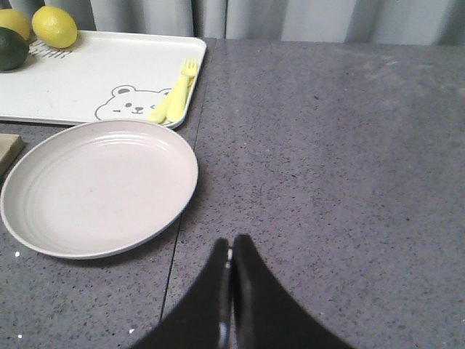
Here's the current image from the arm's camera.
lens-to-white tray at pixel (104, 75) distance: 22.6 in
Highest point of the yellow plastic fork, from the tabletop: 0.6 in
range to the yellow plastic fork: 22.8 in
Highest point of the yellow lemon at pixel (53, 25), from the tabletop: 2.8 in
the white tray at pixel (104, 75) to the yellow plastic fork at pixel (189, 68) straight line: 5.4 in
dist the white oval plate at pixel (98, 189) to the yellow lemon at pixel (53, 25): 13.7 in
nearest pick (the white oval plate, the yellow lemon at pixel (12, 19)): the white oval plate
